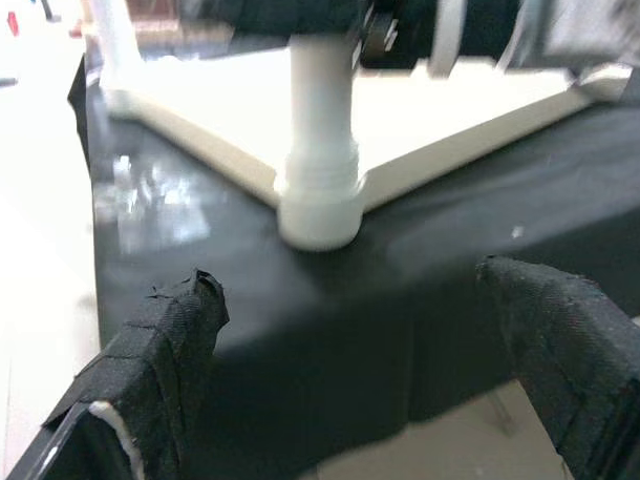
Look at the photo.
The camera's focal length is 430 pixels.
Pixel (567, 96) and the leg at (321, 111) are 301 mm apart.
Pixel (562, 327) and pixel (195, 241) are 179 mm apart.
Pixel (141, 311) and pixel (590, 389) are 77 mm apart.
Pixel (167, 291) and pixel (129, 345) are 19 mm apart.
Relative to the camera, the leg at (321, 111) sits at a depth of 198 mm.
